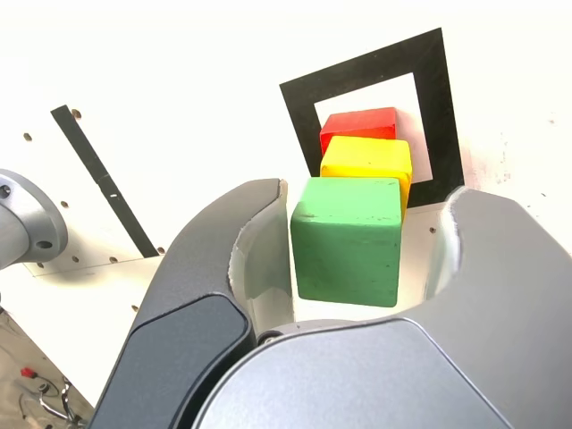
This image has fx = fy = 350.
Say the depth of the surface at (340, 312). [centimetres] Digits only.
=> 31.2
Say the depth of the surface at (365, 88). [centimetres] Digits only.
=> 21.3
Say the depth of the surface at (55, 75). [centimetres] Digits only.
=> 26.4
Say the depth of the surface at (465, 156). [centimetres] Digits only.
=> 21.7
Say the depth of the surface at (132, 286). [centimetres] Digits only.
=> 37.0
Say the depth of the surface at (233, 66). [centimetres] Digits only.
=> 22.6
